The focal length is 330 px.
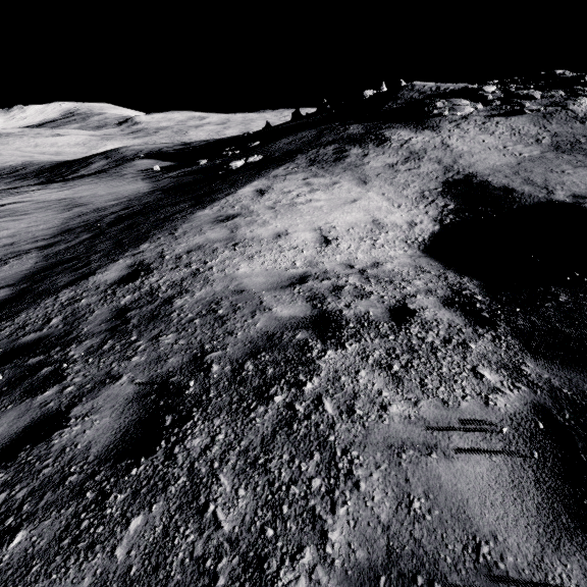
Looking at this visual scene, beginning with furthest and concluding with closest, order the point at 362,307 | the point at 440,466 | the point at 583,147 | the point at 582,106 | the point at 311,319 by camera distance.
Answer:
1. the point at 582,106
2. the point at 583,147
3. the point at 362,307
4. the point at 311,319
5. the point at 440,466

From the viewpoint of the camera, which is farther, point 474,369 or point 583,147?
point 583,147

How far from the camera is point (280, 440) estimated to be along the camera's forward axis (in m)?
2.46

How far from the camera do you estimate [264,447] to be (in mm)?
2421

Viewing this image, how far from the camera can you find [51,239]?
10085 mm

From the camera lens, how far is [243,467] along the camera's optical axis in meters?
2.30

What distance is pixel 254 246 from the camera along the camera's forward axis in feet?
23.3

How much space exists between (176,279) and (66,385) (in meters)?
2.72

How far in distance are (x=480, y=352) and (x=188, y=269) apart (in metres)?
5.00

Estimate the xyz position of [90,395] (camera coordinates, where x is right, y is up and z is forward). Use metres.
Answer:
(-2.00, -1.01, 3.28)

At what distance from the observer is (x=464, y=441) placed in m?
2.29

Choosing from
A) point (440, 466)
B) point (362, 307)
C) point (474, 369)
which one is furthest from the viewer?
point (362, 307)

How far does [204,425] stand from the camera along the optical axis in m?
2.71

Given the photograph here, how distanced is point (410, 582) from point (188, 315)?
3843mm

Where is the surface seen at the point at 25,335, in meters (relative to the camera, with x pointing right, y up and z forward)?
(-3.77, -0.60, 4.75)

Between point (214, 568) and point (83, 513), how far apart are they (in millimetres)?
1025

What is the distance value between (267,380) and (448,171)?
43.6ft

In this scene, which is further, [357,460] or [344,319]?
[344,319]

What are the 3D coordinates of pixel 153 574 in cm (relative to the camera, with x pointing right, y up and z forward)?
(-76, -152, 178)

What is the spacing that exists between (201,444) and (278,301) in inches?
97.8

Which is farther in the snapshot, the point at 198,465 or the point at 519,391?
the point at 519,391

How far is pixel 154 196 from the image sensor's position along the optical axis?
1483 cm

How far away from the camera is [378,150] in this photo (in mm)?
16274
